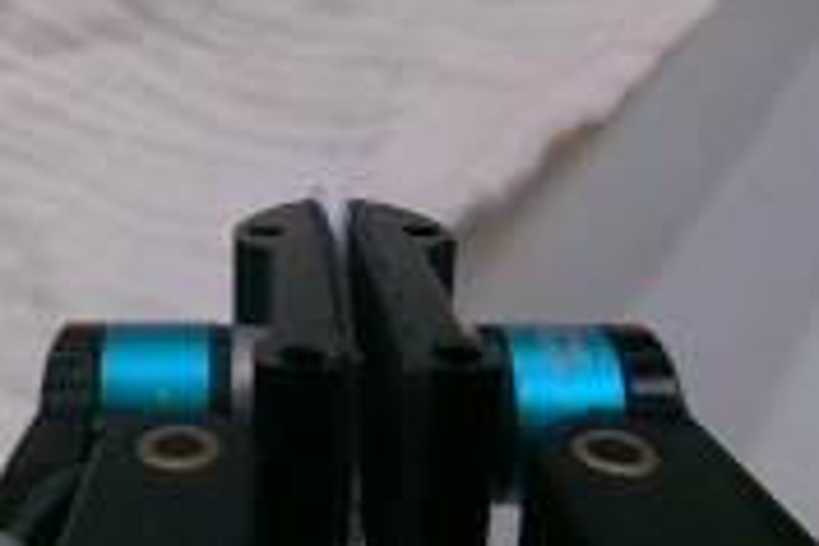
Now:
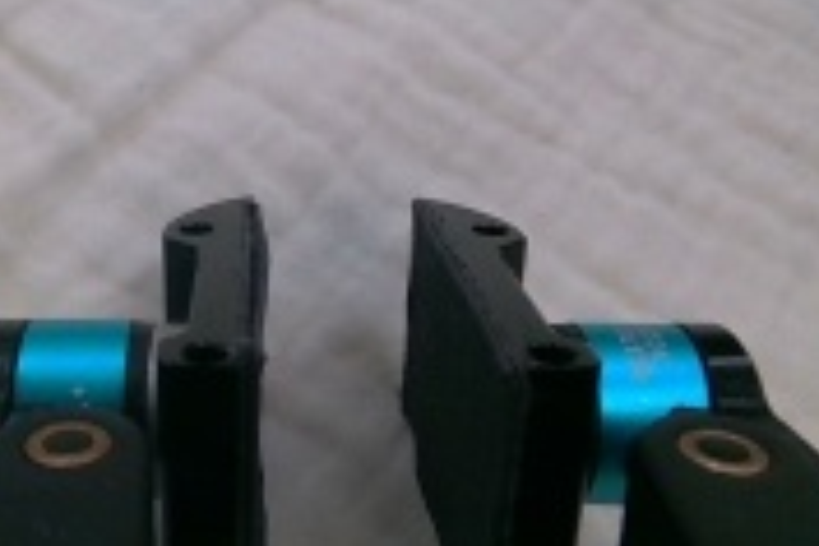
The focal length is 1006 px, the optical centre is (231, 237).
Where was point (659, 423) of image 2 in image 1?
on the gripper
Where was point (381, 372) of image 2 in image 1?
hidden
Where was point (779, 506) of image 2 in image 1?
on the gripper
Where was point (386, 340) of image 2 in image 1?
hidden
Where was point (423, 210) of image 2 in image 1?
on the gripper
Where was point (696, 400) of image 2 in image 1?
on the gripper
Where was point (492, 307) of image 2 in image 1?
on the gripper
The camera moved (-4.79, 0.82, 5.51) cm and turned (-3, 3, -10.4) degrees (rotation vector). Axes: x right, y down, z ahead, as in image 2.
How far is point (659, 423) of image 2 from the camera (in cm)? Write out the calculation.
Match in image 1: it moves with the camera, so can't triangulate
Depth by eye ≈ 7.1 cm
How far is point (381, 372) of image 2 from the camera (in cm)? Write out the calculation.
Match in image 1: hidden, so can't triangulate
Depth by eye ≈ 10.7 cm
